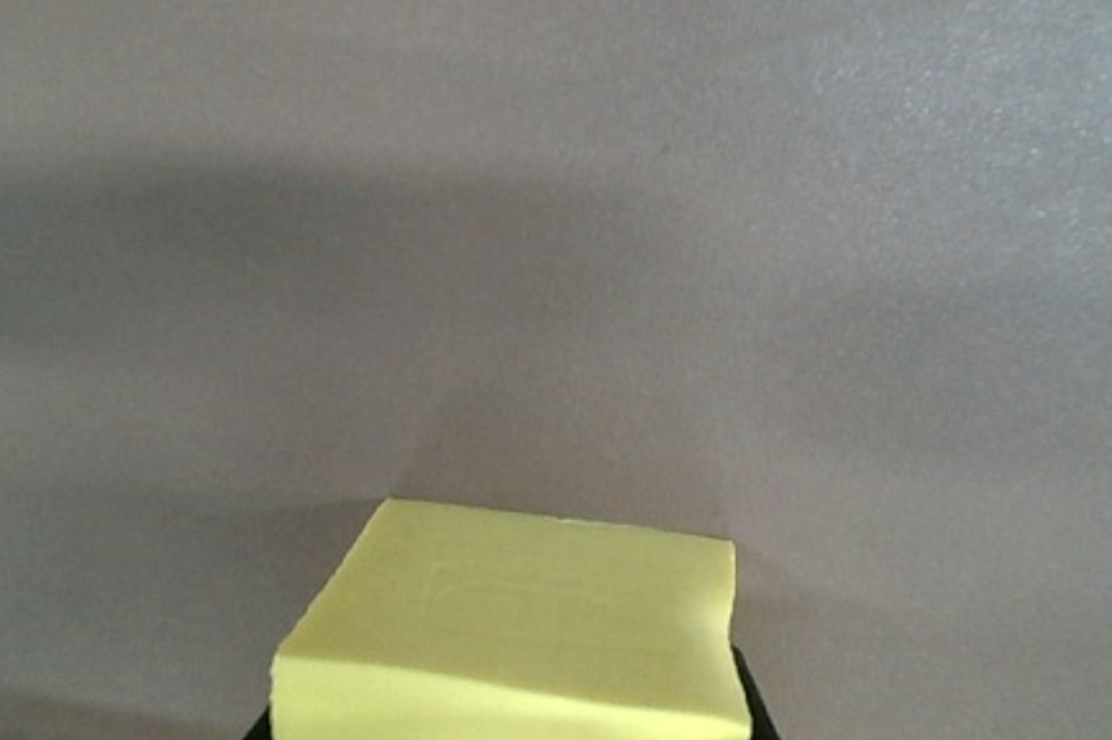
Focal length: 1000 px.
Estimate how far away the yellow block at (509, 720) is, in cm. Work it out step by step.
True span: about 5.8 cm
Endpoints: (272, 720), (746, 720)
Apparent span = 746 - 272 = 474 px
Depth = focal length * true span / apparent span = 1000 * 5.8 / 474 = 12.2 cm
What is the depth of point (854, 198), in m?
0.164
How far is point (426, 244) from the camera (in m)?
0.170
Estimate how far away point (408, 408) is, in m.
0.175
